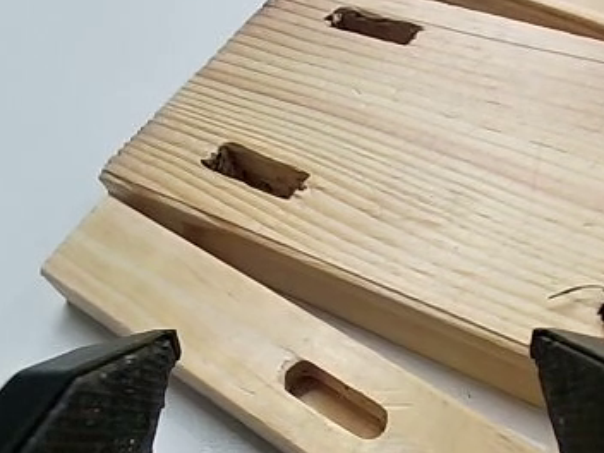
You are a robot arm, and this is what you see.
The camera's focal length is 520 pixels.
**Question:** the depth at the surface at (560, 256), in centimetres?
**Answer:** It's roughly 14.5 cm from the lens.

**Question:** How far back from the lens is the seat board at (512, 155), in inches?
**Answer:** Depth: 6.8 in.

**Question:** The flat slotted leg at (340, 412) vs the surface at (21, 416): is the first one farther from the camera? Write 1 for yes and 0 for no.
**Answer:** 1

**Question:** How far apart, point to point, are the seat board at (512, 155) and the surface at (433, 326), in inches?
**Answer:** Estimated: 2.6 in.

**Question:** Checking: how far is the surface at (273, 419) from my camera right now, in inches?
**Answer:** 5.1 in from the camera.

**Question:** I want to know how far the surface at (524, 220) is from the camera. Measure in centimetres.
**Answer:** The camera is 15.5 cm from the surface at (524, 220).

